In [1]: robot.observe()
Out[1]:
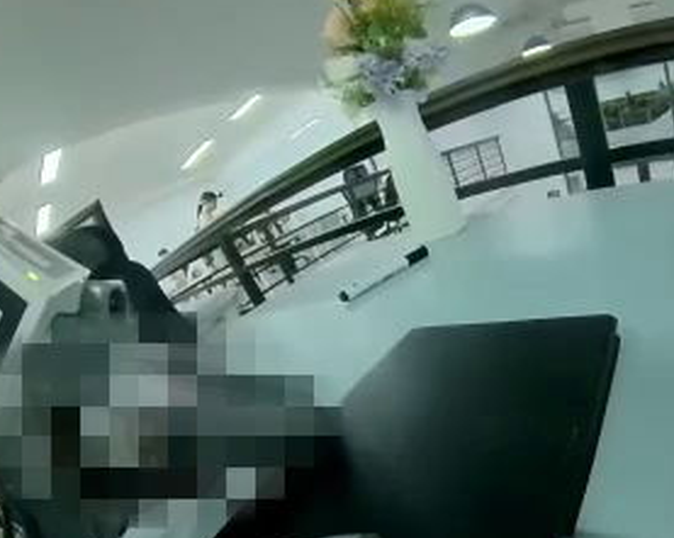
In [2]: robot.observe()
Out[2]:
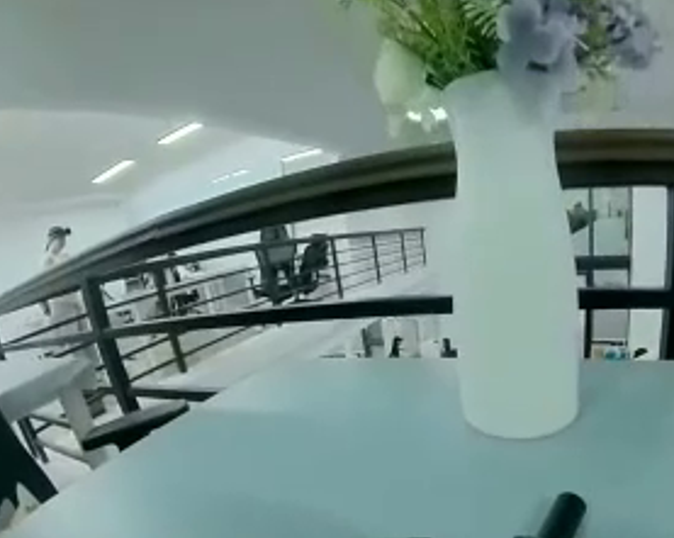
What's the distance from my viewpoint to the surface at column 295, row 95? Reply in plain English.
About 4.114m from the camera.
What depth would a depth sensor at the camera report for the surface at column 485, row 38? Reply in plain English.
Close to 0.184m.
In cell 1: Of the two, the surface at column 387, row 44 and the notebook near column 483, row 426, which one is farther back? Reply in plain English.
The surface at column 387, row 44, by depth.
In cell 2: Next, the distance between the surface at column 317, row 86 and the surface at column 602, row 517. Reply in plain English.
That's roughly 4.662m.
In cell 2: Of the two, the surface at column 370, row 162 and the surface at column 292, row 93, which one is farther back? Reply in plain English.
Probably the surface at column 292, row 93.
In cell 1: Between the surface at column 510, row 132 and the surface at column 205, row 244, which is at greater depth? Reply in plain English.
The surface at column 510, row 132, I'd say.
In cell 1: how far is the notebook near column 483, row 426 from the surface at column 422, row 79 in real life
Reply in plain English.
0.566m or so.
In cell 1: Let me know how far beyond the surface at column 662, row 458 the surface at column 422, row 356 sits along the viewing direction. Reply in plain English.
It's 0.100m farther away.
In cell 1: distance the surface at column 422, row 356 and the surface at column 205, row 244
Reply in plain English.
Roughly 1.754m.
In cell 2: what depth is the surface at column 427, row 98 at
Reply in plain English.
Roughly 0.235m from the viewpoint.
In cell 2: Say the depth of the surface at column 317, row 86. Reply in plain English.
The depth is 4.238m.
